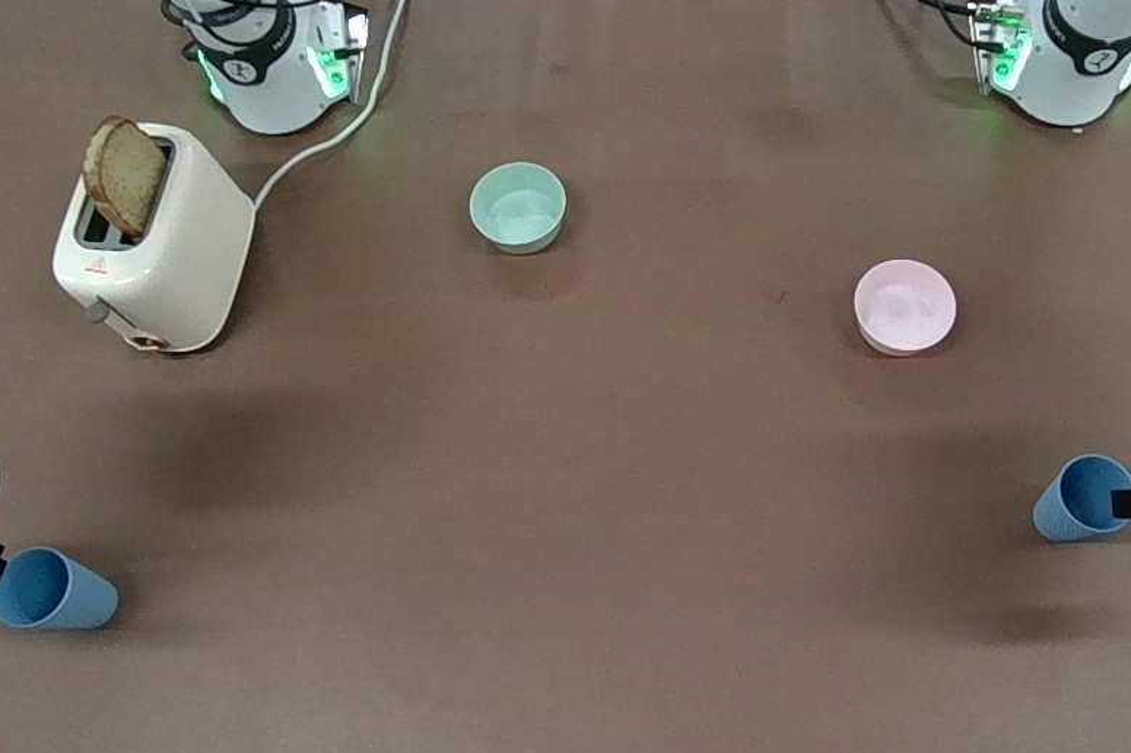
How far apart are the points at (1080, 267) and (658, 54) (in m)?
0.627
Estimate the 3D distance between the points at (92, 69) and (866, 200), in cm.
108.6
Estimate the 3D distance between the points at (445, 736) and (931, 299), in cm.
75.5
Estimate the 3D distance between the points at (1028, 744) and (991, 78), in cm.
85.6
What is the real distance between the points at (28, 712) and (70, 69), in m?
0.878
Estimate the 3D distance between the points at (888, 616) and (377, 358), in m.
0.677
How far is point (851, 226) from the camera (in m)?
1.234
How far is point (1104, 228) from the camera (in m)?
1.224
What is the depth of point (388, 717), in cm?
103.4
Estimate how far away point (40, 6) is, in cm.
138.0
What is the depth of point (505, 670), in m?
1.046
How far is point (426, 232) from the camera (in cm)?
124.8
